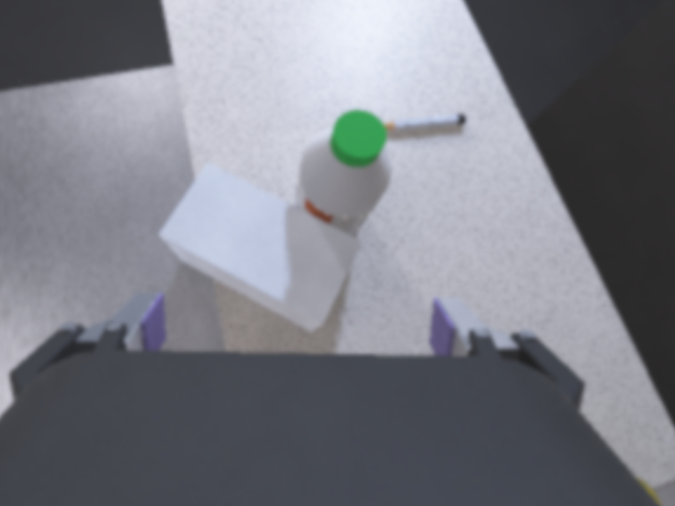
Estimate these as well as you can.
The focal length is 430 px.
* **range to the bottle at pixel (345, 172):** 24.2 cm.
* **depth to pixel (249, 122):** 37.3 cm.
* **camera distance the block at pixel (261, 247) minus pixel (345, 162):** 3.9 cm.
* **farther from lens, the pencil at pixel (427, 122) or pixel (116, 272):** The pencil at pixel (427, 122).
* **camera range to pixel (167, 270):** 33.6 cm.
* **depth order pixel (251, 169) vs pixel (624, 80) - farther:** Pixel (624, 80).
